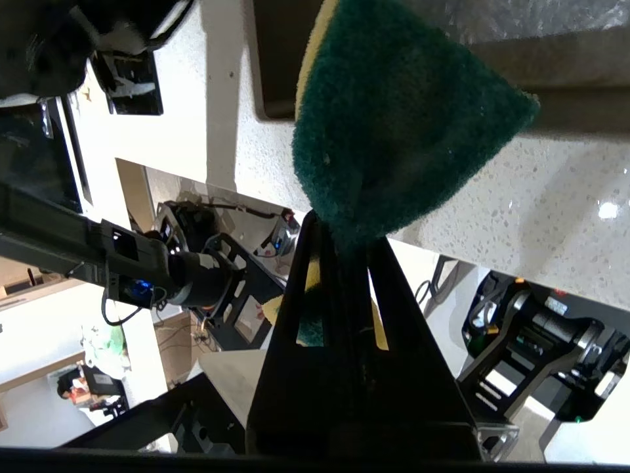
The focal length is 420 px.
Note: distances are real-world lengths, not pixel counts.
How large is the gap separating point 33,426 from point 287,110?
5.13 meters

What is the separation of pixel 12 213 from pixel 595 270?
0.51 meters

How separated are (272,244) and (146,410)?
1820mm

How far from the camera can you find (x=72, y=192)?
1.33 meters

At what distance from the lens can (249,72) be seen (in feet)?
1.59

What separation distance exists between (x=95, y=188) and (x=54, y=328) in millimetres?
2361

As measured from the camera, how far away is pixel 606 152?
24.3 cm

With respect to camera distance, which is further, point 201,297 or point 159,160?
point 159,160

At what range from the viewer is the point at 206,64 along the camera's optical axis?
0.55 metres

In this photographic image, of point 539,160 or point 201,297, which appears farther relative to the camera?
point 201,297

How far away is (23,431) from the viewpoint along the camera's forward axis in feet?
13.57

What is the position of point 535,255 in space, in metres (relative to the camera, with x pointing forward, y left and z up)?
(0.291, -0.149, -0.013)

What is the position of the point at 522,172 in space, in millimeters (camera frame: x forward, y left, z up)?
(283, -136, 42)

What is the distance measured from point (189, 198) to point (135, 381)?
4.932 ft

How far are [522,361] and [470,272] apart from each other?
0.24m

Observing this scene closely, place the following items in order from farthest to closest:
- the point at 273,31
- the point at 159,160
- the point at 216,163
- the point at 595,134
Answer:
the point at 159,160, the point at 216,163, the point at 273,31, the point at 595,134

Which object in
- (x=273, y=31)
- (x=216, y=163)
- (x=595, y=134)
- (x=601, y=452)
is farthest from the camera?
(x=601, y=452)

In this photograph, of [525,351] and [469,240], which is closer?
[469,240]

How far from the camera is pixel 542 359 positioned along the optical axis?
3.080ft

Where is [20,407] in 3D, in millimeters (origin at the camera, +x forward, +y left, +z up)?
(4183, 3048, -1763)

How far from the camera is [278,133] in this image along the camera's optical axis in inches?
18.68

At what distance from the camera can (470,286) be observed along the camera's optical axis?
1.09 m

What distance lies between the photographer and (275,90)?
511mm
